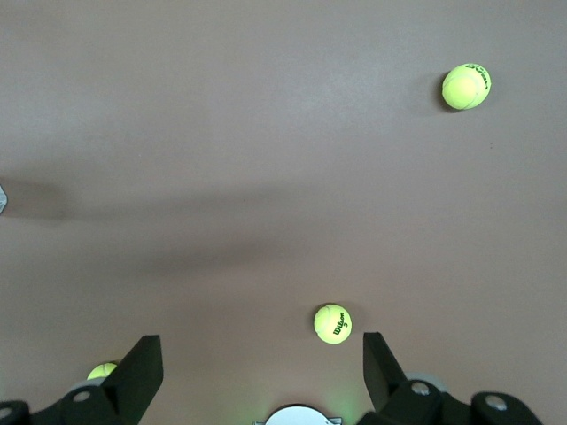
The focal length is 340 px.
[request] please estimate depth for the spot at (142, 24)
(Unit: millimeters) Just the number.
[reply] 547
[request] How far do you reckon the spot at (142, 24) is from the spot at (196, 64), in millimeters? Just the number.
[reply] 104
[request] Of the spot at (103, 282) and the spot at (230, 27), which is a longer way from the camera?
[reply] spot at (103, 282)
